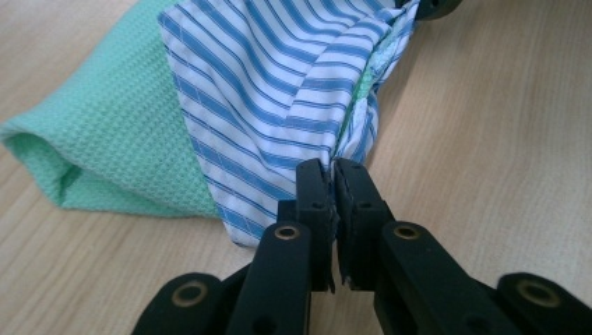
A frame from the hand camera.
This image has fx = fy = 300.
<question>Which has the lower depth value, point (429, 140) or point (197, 76)?</question>
<answer>point (197, 76)</answer>
<question>distance from camera to the striped cloth at (279, 84)?</question>
<answer>0.120 metres</answer>
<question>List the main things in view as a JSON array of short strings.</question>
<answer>["green textured cloth", "striped cloth", "black gripper jaws", "wood-grain surface"]</answer>
<question>Which is the more faraway one, point (349, 182) or point (117, 291)?</question>
<answer>point (117, 291)</answer>
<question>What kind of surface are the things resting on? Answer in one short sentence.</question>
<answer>They are on a light brown surface with a wood grain.</answer>
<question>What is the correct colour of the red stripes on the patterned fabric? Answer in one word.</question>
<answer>Blue</answer>
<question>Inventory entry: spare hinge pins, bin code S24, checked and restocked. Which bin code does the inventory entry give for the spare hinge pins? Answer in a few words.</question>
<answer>Bin code S24</answer>
